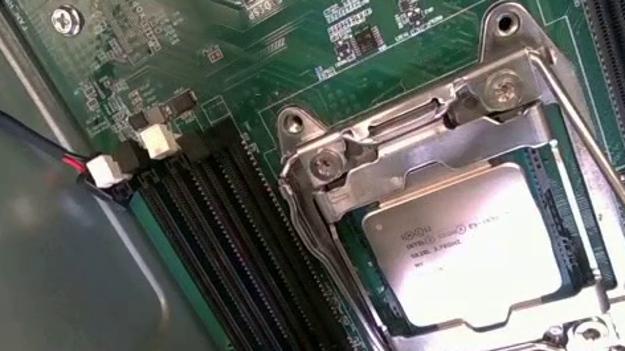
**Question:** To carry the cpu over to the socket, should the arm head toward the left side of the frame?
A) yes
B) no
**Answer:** A

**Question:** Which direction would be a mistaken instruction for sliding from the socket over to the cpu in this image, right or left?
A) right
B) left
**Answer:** B

